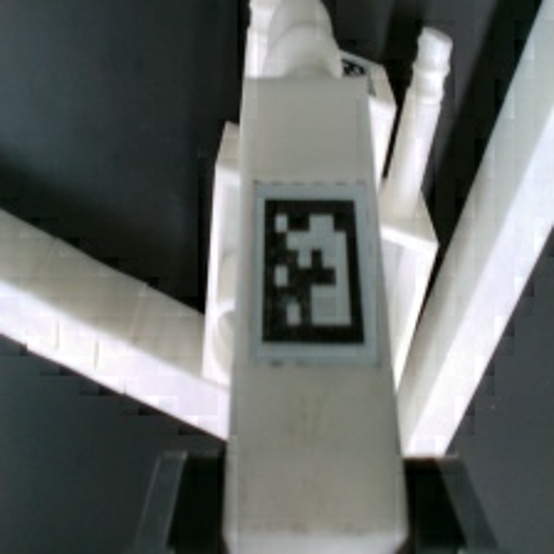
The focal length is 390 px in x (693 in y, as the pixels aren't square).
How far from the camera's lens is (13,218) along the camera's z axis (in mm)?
212

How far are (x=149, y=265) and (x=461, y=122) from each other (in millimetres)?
167

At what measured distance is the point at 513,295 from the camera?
18.1cm

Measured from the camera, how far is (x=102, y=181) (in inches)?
8.03

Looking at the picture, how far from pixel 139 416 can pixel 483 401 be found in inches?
8.58

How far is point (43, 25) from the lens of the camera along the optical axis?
0.180 metres

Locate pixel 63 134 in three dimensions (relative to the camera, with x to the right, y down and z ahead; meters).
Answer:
(-0.109, -0.039, 0.197)

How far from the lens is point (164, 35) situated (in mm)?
179

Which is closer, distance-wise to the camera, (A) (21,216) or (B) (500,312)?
(B) (500,312)

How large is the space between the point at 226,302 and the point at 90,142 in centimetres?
8.3

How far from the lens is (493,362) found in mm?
232

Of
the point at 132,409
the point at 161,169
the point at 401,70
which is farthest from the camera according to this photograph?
the point at 132,409

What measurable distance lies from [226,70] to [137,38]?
41 millimetres

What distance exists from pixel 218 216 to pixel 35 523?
0.235 metres

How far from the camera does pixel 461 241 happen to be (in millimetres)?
198

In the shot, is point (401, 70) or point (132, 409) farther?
point (132, 409)

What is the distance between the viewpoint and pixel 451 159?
193mm

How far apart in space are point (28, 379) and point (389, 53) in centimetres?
24.2

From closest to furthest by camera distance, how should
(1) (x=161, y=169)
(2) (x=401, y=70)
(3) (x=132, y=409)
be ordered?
(2) (x=401, y=70), (1) (x=161, y=169), (3) (x=132, y=409)

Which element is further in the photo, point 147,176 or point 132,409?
point 132,409

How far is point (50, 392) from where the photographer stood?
0.253 metres

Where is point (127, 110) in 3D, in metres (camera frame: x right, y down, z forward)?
(-0.075, -0.045, 0.191)

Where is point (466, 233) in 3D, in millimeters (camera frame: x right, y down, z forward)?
(92, -11, 195)
